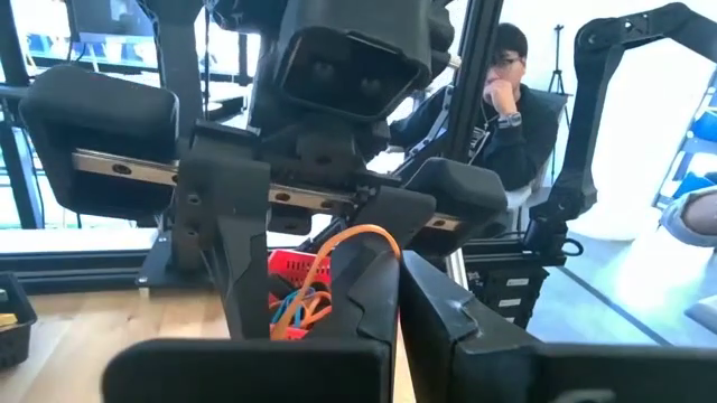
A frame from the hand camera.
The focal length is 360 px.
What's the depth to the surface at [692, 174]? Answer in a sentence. It's 2.96 meters away.
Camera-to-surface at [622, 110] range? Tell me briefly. Roughly 2.67 meters.
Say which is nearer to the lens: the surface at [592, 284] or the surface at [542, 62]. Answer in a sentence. That's the surface at [592, 284].
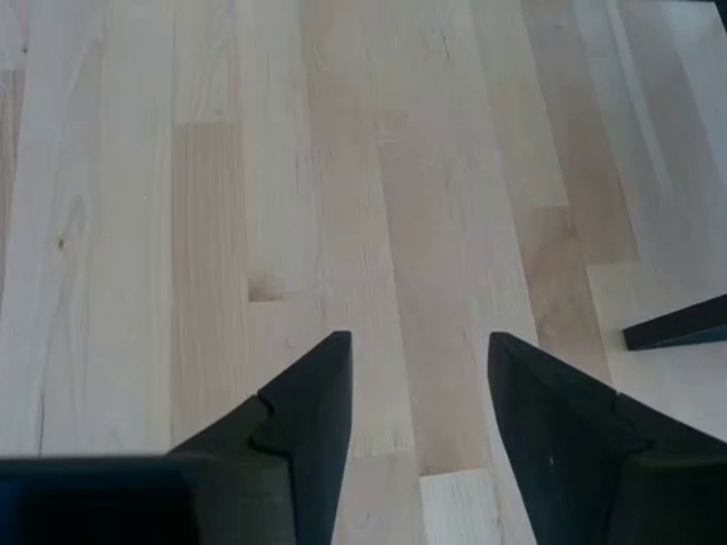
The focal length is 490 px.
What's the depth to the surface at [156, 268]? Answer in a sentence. It's 0.31 meters away.
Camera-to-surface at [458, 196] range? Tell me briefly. Roughly 0.35 meters.
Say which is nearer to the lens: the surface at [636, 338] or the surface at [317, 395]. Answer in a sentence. That's the surface at [317, 395].
